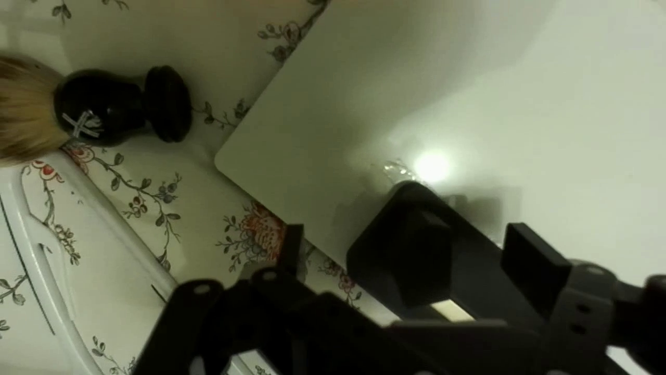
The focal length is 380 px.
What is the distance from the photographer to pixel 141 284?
221mm

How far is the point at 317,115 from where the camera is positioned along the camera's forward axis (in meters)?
0.205

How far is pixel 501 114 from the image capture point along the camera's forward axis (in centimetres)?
20.5

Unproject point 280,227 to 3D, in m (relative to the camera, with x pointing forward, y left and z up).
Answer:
(0.218, 0.032, -0.021)

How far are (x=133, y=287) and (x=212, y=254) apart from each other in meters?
0.051

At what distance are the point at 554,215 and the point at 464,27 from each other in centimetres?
11.3

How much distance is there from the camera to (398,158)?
0.208 metres

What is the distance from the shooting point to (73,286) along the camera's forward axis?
0.222 meters

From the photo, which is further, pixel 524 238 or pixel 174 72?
pixel 174 72

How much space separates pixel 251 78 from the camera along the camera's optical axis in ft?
0.672

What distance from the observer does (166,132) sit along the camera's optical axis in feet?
0.617

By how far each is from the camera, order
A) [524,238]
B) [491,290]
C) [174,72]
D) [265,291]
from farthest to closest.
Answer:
[491,290], [174,72], [524,238], [265,291]

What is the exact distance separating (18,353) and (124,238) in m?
0.098

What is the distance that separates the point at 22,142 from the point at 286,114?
0.124 meters

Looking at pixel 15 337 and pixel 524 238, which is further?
pixel 15 337

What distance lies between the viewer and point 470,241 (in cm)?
20.7

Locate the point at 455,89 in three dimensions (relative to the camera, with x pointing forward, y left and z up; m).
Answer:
(0.203, -0.063, 0.054)
